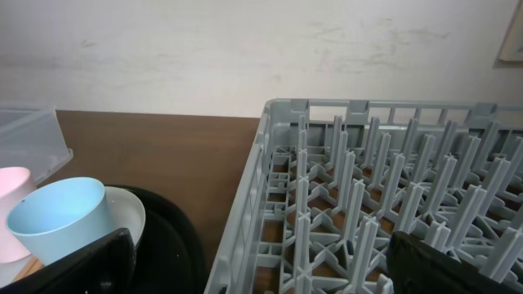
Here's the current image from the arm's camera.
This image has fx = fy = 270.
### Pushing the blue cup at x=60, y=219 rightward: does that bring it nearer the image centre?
yes

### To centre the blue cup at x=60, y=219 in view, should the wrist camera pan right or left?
left

